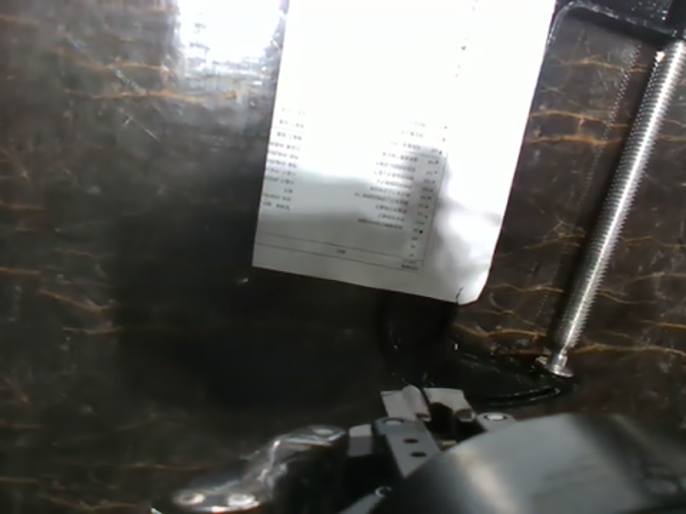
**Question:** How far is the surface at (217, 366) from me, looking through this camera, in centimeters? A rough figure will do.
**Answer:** 42 centimeters.

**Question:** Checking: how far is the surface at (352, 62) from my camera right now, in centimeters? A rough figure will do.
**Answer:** 38 centimeters.

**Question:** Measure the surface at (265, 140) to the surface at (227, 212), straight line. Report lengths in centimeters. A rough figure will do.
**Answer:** 5 centimeters.

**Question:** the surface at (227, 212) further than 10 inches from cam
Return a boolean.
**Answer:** True

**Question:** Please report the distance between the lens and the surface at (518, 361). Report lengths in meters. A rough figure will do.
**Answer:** 0.46 meters.

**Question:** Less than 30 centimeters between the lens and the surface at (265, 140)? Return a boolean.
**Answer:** False

